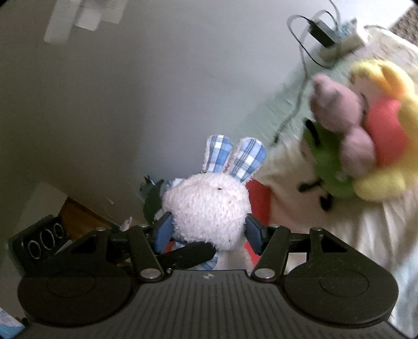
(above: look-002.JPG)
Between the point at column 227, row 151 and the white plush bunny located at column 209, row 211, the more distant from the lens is the point at column 227, row 151.
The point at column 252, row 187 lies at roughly 37.4cm from the camera.
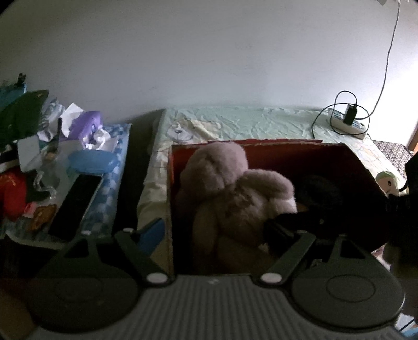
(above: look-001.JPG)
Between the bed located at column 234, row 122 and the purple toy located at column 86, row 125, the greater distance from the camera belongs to the bed.
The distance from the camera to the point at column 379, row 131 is 79.4cm.
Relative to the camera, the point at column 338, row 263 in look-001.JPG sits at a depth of 6.0cm.
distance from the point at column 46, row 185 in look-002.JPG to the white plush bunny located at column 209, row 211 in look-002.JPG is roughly 283.8cm
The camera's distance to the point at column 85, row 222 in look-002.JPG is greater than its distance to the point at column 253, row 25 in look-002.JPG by 149.8cm.
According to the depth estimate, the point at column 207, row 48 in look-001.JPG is 49.9cm from the camera.
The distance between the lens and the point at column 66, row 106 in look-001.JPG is 50.9cm.
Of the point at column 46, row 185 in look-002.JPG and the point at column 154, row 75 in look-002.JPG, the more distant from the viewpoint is the point at column 46, row 185 in look-002.JPG.
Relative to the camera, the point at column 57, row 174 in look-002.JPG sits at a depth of 162.6cm.
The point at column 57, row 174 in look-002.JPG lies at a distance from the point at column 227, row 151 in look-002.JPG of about 223.1cm.
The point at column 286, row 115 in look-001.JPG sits 62.3cm from the camera.
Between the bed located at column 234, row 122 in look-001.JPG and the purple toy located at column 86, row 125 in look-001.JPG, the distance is 41.6cm.
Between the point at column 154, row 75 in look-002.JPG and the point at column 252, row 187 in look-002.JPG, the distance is 58.5cm.
